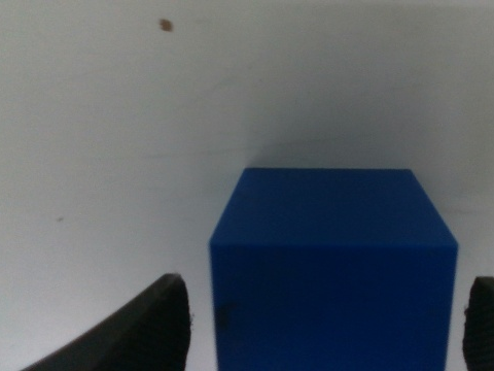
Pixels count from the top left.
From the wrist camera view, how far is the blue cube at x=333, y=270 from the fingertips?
1.8 cm.
